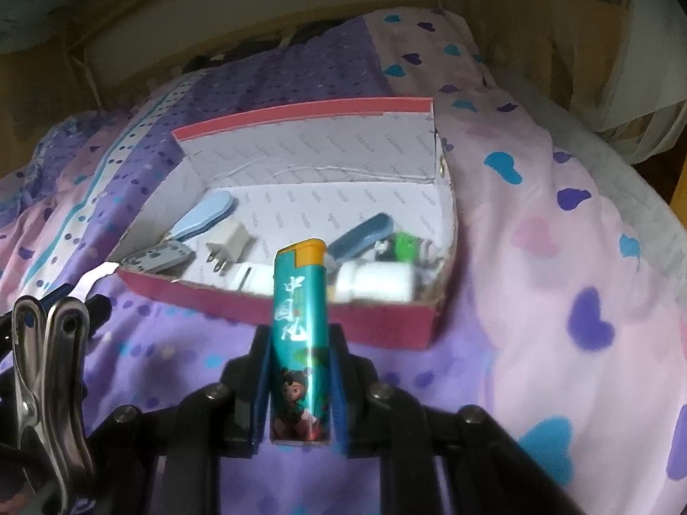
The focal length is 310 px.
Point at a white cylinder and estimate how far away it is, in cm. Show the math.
Position in the image: (359, 281)
Edge pixels: (336, 281), (415, 281)
Size in the image = 415 − 336 = 79 px
Actual size ≈ 4.5 cm
Distance = focal length × actual size / size in the image = 310 × 4.5 / 79 = 17.7 cm
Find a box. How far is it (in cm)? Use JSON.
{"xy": [307, 170], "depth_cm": 30.4}
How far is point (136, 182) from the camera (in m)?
0.38
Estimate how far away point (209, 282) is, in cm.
26.0
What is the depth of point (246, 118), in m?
0.27
